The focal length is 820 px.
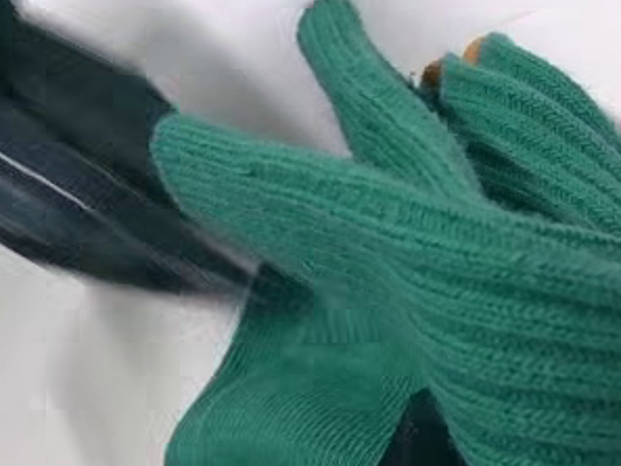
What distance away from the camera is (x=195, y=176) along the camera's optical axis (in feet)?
0.278

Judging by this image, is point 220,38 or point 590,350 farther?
point 220,38

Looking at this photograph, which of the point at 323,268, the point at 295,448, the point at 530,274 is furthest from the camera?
the point at 295,448

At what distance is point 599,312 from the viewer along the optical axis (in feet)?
0.188

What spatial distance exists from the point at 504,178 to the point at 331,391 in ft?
0.151

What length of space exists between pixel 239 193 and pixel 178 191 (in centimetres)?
1.2

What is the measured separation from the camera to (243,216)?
0.083 meters

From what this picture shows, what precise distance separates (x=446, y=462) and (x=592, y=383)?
0.015 meters

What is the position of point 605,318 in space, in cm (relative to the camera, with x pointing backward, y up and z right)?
(-5.8, -0.6, 2.2)

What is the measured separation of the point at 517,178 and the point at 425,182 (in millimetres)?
18

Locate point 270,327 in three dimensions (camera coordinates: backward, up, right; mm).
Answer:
(-137, -16, -6)

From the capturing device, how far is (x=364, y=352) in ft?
0.397

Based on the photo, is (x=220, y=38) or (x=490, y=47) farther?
(x=220, y=38)

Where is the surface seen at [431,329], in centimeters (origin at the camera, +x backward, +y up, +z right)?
(-6.3, -0.7, 0.9)

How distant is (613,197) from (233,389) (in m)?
0.072

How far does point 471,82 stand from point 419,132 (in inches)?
0.66

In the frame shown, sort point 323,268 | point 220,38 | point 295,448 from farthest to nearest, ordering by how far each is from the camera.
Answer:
point 220,38
point 295,448
point 323,268

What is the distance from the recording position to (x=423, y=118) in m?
0.083

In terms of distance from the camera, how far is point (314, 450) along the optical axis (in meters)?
0.112

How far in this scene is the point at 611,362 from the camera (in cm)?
5.8

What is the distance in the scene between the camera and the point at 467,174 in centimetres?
7.6

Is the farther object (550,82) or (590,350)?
(550,82)

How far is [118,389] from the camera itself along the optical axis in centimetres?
19.4
